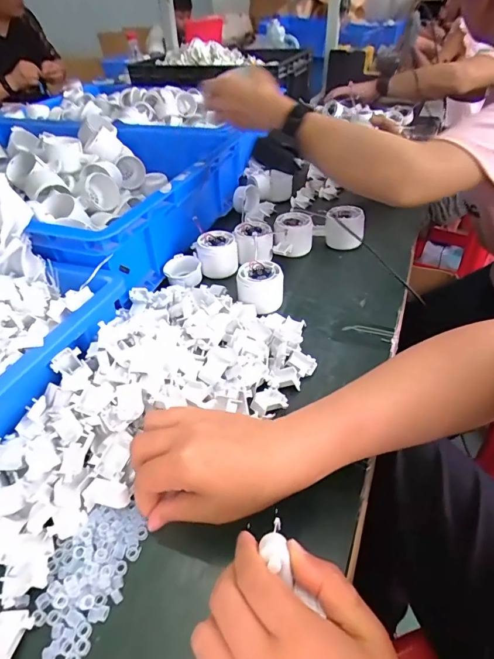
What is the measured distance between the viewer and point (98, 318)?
42.7cm

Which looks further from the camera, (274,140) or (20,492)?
(274,140)

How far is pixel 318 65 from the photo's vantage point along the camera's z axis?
4.594 feet

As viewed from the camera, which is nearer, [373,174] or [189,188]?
[373,174]

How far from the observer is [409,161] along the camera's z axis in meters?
0.457

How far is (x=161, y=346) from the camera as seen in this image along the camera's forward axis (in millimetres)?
401

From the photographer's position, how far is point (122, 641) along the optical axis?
0.266 meters

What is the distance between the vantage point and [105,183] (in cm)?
64.9

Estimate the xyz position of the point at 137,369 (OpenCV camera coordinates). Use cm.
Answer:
(-10.0, 3.6, 37.1)

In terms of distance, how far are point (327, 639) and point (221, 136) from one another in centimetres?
78.7

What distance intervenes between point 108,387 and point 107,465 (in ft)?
0.220

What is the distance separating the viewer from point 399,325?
19.81 inches

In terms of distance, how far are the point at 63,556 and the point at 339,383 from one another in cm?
29.7

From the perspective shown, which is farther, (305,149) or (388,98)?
(388,98)

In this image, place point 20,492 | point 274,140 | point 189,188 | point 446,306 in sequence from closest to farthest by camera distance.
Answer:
point 20,492 < point 274,140 < point 189,188 < point 446,306

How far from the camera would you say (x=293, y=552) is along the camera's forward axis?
0.238m

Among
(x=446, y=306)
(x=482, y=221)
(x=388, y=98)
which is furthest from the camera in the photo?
(x=388, y=98)

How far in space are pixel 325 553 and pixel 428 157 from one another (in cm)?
41.5

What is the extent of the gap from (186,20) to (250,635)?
2497 mm

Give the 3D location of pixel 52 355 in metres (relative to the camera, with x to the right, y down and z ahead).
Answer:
(-0.186, 0.025, 0.387)

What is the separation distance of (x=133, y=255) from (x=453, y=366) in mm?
383

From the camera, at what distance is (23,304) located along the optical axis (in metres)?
0.447

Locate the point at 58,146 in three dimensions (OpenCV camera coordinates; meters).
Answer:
(-0.304, -0.297, 0.656)
